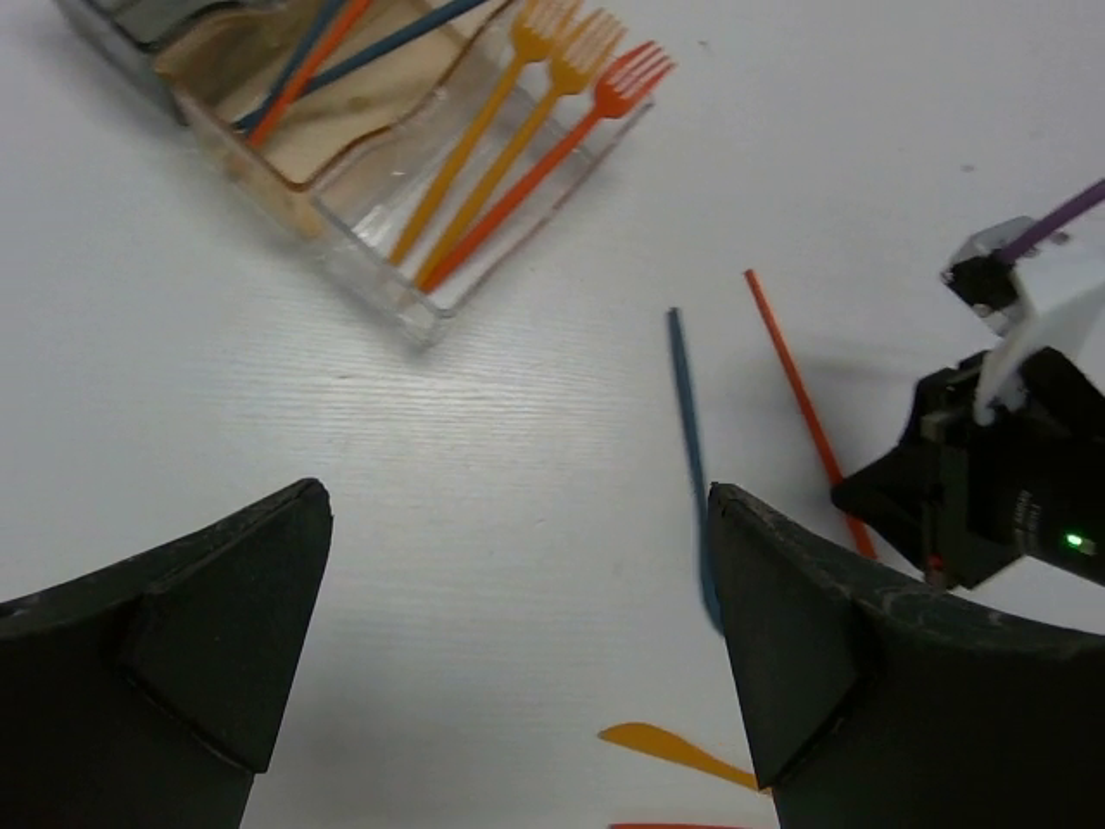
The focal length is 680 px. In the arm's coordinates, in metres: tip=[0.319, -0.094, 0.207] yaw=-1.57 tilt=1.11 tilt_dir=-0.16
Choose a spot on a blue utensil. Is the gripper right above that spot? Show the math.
Blue utensil: pixel (691, 449)
Where the gripper would land: (410, 532)
Gap right in the image ≈ 0.152 m
Gap up in the image ≈ 0.047 m
Image right, in the arm's axes = (cos(yaw), sin(yaw)) = (cos(-1.57), sin(-1.57)) = (0.001, -1.000)
Image up, in the arm's axes = (-sin(yaw), cos(yaw)) = (1.000, 0.001)
Move = gap right × image right + gap up × image up = 0.152 × (0.001, -1.000) + 0.047 × (1.000, 0.001) = (0.047, -0.152) m
Goal = tip + move = (0.319, -0.094) + (0.047, -0.152) = (0.366, -0.246) m
Length of the move = √(0.047² + (-0.152)²) = 0.159 m
Lined up (within 0.02 m)? 0.159 ≥ 0.02, so no
